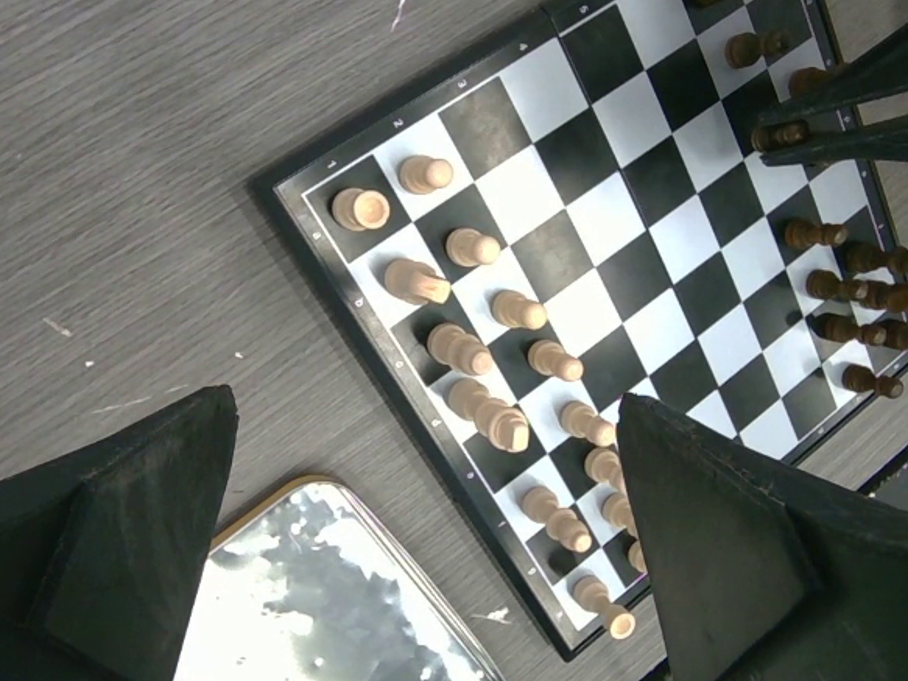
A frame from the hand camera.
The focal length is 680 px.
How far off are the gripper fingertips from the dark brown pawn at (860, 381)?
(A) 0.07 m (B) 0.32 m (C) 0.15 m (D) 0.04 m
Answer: (B)
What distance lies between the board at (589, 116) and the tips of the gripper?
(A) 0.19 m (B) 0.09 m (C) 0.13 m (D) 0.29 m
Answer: (A)
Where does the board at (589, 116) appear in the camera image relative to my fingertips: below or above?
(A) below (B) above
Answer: (B)
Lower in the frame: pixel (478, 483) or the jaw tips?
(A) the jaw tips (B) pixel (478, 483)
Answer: (B)
